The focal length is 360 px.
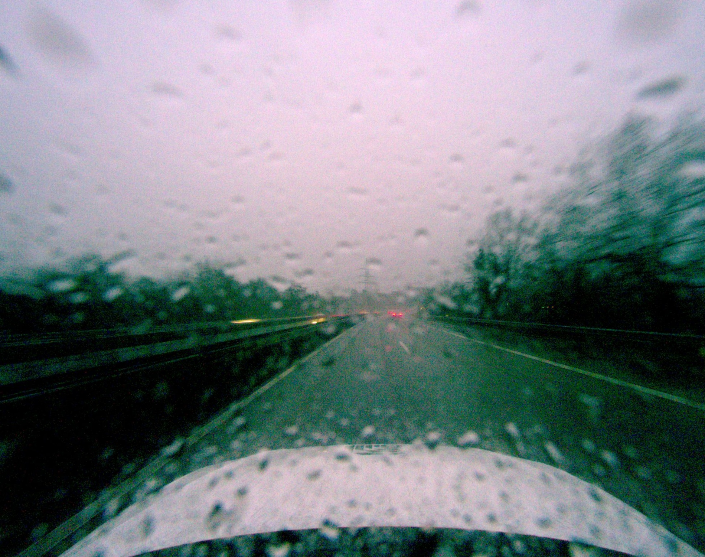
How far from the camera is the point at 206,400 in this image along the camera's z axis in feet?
20.2

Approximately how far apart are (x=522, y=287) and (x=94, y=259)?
39298 millimetres

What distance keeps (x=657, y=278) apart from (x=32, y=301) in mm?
36145

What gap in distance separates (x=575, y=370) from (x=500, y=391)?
353 centimetres

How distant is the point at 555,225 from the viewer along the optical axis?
19914 mm

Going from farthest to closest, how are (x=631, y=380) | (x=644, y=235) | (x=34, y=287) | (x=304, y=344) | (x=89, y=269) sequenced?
(x=89, y=269), (x=34, y=287), (x=644, y=235), (x=304, y=344), (x=631, y=380)

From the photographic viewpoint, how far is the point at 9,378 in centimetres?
392

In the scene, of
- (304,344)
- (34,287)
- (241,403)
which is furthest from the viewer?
(34,287)

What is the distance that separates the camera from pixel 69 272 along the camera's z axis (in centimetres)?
2997

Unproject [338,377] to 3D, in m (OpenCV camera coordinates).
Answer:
(-0.32, 2.33, 8.40)

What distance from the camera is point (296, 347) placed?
48.6ft

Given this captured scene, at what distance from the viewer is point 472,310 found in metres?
46.5

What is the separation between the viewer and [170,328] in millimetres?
6756

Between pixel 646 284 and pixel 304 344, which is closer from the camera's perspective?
pixel 304 344

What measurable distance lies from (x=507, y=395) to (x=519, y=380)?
1456 millimetres

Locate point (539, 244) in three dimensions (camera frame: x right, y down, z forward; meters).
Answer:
(11.84, -2.07, 22.55)

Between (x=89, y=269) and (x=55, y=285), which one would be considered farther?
(x=89, y=269)

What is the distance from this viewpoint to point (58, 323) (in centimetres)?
2418

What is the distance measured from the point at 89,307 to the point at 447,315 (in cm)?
3915

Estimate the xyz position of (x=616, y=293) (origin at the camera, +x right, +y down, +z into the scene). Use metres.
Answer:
(18.86, 1.08, 24.88)

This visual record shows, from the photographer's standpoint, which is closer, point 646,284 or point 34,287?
point 646,284

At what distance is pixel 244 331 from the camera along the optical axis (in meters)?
10.6

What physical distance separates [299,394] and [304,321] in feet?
43.9
